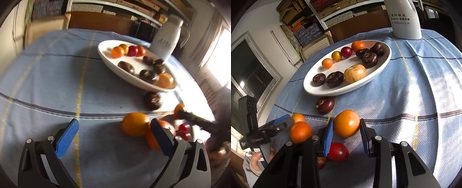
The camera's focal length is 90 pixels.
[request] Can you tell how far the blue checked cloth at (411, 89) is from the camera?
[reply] 12.2 cm
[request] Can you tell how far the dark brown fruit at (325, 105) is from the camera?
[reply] 16.3 cm
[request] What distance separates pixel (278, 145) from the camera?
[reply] 17.9 cm
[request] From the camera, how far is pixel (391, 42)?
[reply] 25.2 cm
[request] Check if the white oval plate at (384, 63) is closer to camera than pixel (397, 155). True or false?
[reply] false
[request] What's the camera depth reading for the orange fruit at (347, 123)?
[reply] 10.3 cm
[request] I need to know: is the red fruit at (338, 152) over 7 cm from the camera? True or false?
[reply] true
